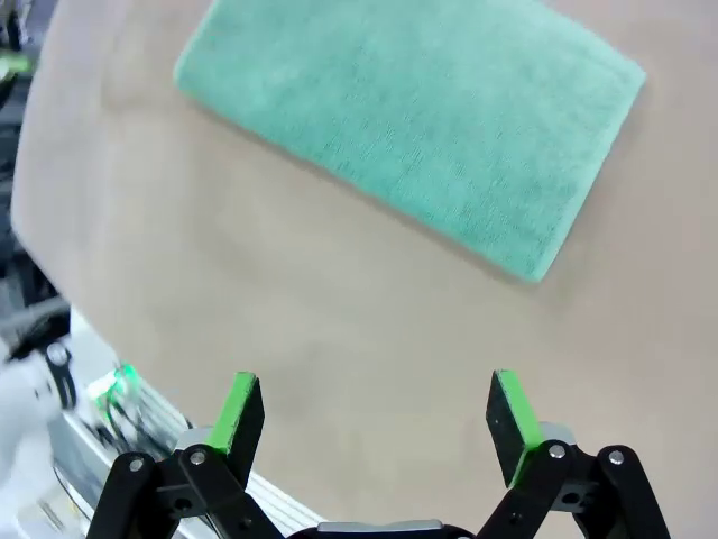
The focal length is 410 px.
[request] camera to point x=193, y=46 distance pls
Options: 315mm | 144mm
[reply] 315mm
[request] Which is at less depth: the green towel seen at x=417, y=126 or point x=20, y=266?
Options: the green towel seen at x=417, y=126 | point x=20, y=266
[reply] the green towel seen at x=417, y=126
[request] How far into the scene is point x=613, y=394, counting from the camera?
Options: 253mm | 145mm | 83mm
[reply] 253mm
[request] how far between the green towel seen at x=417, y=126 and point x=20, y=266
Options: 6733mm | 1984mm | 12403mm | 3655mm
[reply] 1984mm
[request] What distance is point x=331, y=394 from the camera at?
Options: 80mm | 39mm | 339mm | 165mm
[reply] 339mm
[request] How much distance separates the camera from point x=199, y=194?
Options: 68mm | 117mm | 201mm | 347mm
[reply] 347mm
